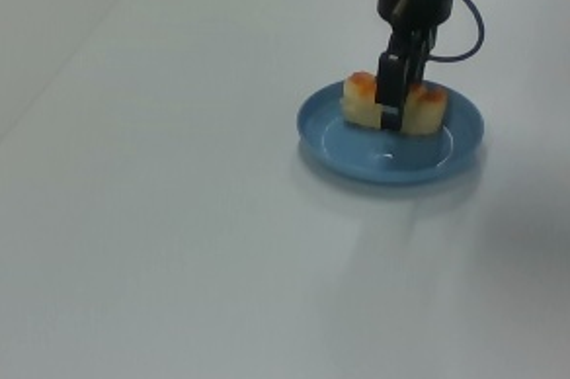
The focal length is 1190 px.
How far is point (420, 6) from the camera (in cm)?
117.3
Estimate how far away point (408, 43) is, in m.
1.198
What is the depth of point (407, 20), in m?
1.185
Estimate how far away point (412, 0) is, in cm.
117.1
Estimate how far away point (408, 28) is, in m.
1.190
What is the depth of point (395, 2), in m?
1.182
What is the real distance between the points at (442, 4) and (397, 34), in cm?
5.2
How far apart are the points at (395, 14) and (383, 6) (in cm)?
1.7
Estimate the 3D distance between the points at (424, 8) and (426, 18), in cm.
1.2
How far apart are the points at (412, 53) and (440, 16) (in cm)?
4.7
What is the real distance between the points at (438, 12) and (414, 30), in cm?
2.8
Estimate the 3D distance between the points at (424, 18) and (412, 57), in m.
0.049
